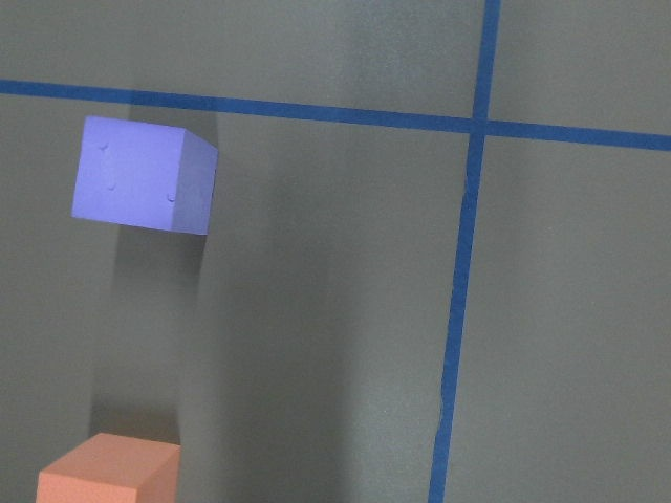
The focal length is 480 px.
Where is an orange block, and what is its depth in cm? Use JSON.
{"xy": [105, 472], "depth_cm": 28.3}
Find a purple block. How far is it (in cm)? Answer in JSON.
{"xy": [141, 173], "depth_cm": 27.6}
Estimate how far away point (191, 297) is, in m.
0.338
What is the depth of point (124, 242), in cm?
34.2
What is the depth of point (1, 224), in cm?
34.9
